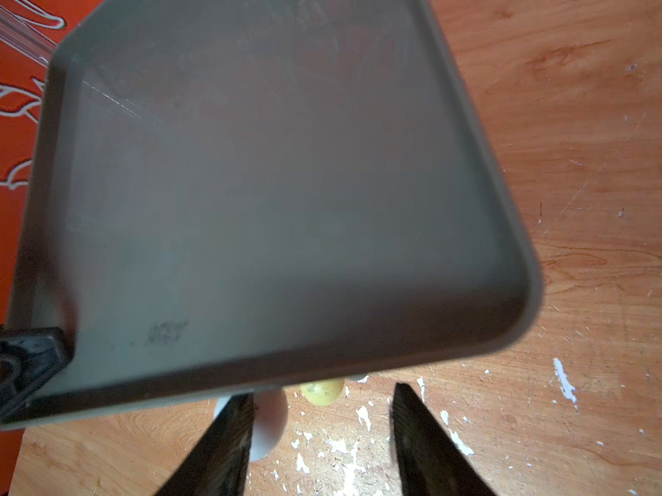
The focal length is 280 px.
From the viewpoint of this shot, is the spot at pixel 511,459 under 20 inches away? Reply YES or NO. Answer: YES
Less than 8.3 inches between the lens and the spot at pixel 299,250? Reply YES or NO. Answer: YES
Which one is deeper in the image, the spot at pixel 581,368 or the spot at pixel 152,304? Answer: spot at pixel 581,368
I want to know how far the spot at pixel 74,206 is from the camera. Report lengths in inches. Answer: 5.2
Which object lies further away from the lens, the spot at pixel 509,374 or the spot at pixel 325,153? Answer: spot at pixel 509,374
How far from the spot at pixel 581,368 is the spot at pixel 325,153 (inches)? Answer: 9.8
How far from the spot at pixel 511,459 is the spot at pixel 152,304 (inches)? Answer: 10.5
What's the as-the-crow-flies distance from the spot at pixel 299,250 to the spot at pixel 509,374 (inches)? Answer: 8.8
